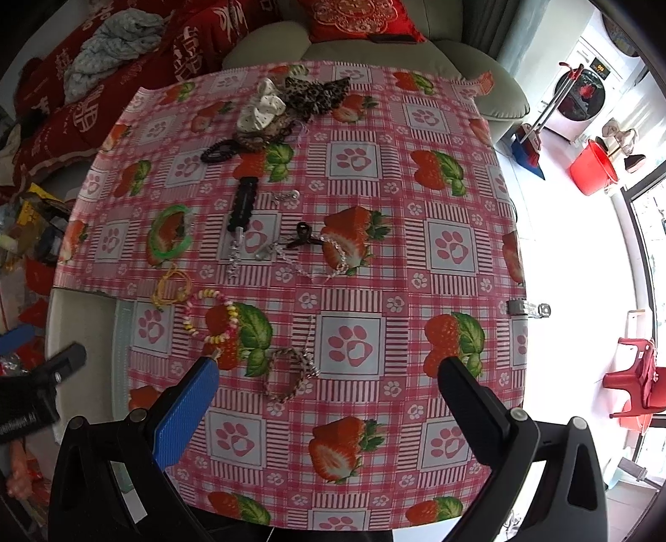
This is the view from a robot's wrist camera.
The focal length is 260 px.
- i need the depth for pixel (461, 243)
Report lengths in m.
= 0.309
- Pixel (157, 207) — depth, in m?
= 0.322
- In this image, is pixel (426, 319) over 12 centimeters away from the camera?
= yes
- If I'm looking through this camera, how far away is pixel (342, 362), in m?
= 0.266
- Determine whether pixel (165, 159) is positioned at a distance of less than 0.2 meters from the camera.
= no
